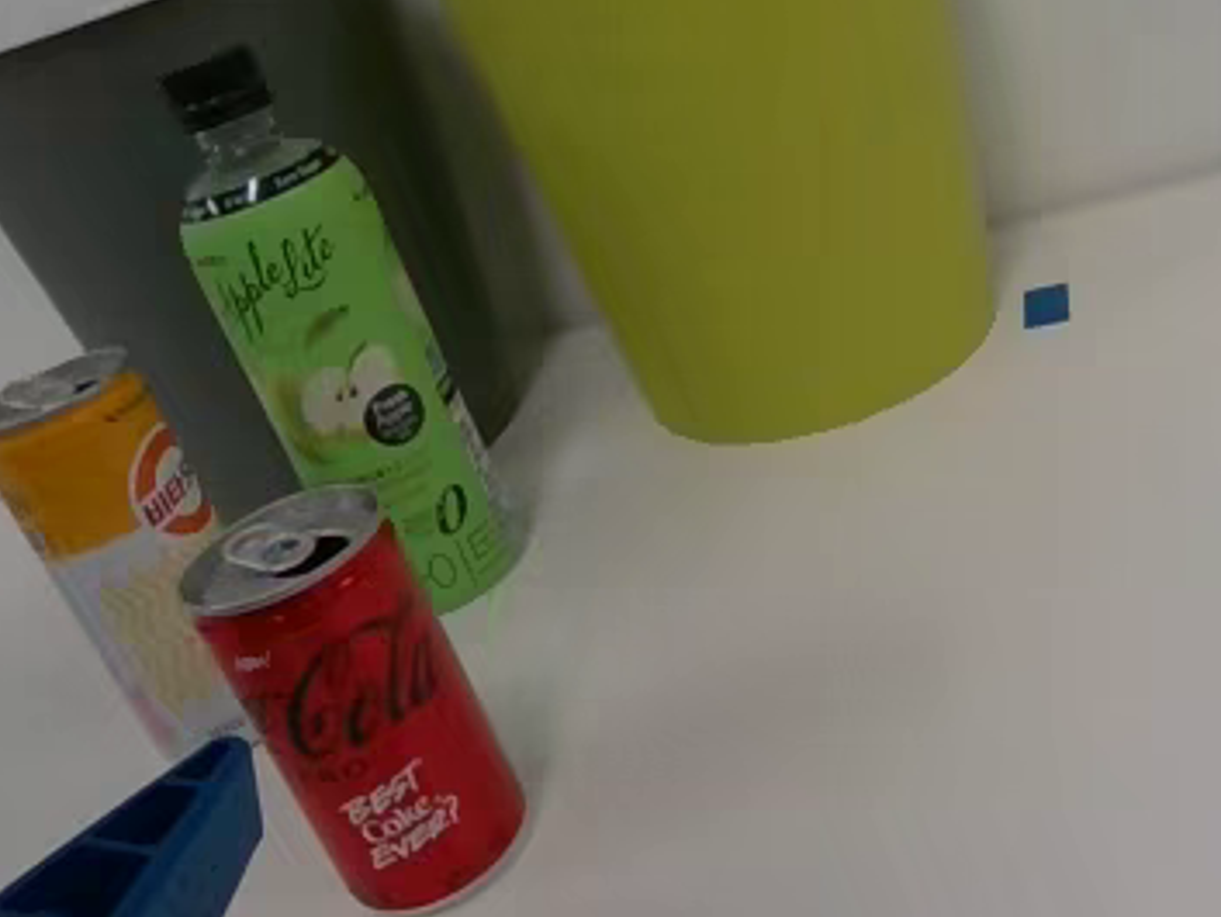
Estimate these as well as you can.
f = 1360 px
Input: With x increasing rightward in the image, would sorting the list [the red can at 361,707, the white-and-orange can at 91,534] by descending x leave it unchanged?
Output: yes
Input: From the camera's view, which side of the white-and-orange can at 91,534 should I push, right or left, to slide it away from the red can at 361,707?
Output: right
